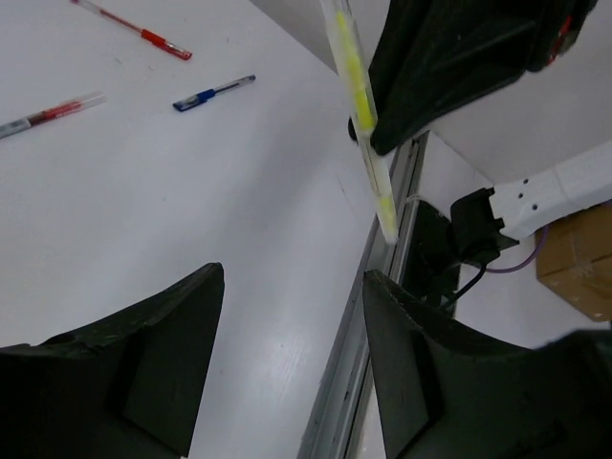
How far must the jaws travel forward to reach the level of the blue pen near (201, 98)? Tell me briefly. That'd be 36.3 centimetres.
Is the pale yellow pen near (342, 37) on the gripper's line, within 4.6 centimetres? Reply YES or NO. NO
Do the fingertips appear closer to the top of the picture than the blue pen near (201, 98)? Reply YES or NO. NO.
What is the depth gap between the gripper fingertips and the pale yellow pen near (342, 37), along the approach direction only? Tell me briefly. That'd be 4.2 centimetres.
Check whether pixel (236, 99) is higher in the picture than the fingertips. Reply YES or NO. YES.
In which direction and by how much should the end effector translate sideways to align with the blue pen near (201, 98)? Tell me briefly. Maybe 13.4 centimetres left.
